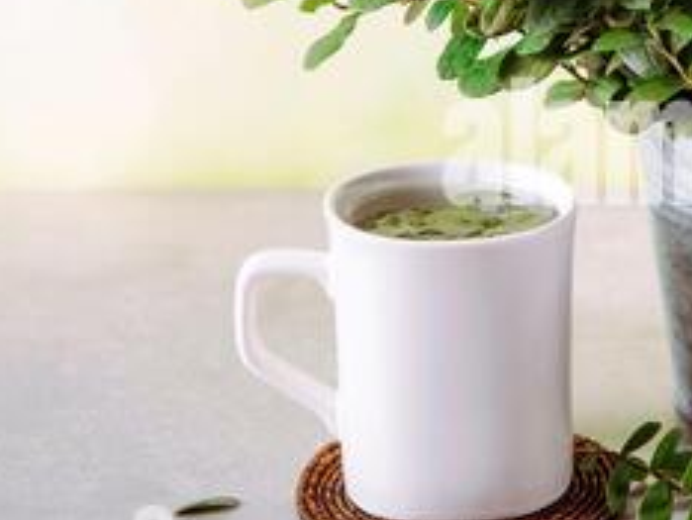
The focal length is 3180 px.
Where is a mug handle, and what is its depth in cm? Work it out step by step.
Position in the image: (256, 343)
Edge pixels: (265, 251), (331, 435)
Size in pixels = sqrt((331 - 265)^2 + (435 - 251)^2) = 195 px
Actual size ≈ 6.9 cm
Distance = focal length * actual size / size in pixels = 3180 * 6.9 / 195 = 112.5 cm
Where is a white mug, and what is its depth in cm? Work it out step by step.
Position in the image: (438, 349)
Edge pixels: (390, 167), (479, 518)
Size in pixels = sqrt((479 - 390)^2 + (518 - 167)^2) = 362 px
Actual size ≈ 12.3 cm
Distance = focal length * actual size / size in pixels = 3180 * 12.3 / 362 = 108.0 cm
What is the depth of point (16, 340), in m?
1.30
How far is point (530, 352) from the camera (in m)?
1.09
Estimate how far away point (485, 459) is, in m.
1.09
